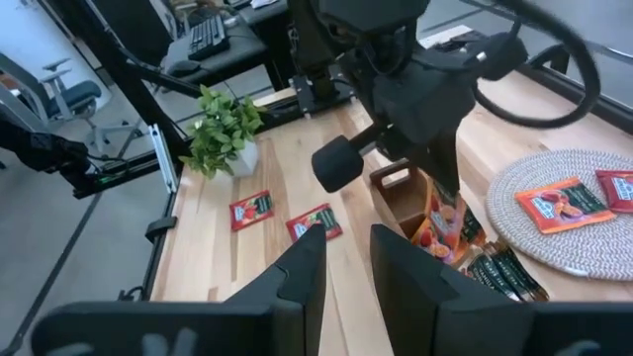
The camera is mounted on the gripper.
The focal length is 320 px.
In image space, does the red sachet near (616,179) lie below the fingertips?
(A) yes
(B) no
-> (B) no
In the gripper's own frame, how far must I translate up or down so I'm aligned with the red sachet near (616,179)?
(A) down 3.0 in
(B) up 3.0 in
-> (A) down 3.0 in
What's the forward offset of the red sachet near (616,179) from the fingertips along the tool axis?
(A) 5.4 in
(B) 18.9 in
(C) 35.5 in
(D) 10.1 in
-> (D) 10.1 in
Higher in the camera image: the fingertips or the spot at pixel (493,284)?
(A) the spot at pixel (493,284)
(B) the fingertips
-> (B) the fingertips
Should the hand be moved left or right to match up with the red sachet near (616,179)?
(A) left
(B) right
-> (B) right
